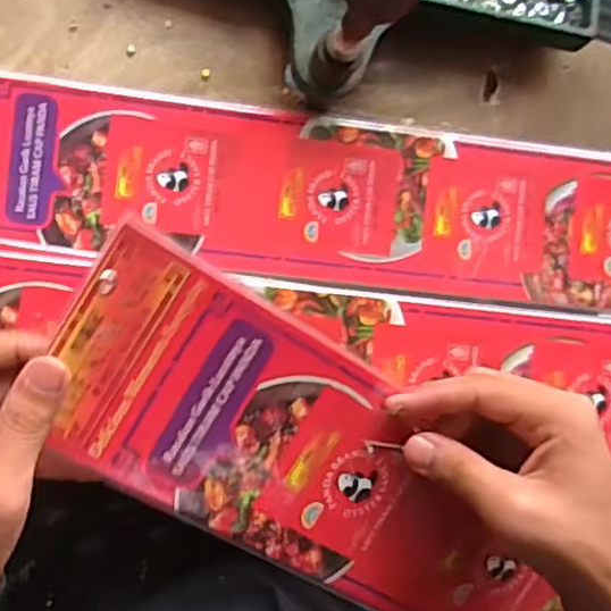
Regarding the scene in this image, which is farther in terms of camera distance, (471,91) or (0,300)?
(471,91)

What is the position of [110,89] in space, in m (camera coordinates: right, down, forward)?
(-0.130, -0.144, 0.469)

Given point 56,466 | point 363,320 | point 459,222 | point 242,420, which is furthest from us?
point 459,222

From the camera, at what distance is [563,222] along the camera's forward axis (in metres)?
0.549

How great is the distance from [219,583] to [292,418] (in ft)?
0.670

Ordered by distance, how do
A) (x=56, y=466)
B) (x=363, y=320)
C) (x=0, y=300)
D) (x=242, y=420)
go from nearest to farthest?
(x=56, y=466), (x=242, y=420), (x=0, y=300), (x=363, y=320)

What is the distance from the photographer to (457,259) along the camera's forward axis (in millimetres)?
525

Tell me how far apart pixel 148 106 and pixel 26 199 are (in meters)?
0.101

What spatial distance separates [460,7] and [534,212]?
6.03 inches

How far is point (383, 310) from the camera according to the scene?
0.474 metres

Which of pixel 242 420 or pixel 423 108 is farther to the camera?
pixel 423 108

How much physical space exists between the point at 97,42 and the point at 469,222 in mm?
287

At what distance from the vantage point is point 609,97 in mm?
580

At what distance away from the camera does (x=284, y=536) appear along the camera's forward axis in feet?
1.209

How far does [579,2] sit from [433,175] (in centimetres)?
16.1

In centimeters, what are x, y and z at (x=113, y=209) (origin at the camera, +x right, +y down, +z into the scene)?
(-12.8, -6.4, 46.6)

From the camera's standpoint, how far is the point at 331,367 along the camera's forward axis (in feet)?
1.188

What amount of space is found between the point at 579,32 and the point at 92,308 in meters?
0.410

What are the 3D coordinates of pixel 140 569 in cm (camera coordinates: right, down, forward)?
(-12.2, 19.4, 51.8)

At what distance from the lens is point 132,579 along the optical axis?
51.6 cm

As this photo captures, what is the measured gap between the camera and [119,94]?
0.468 m

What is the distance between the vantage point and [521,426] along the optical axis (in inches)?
13.99

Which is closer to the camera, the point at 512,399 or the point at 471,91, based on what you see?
the point at 512,399
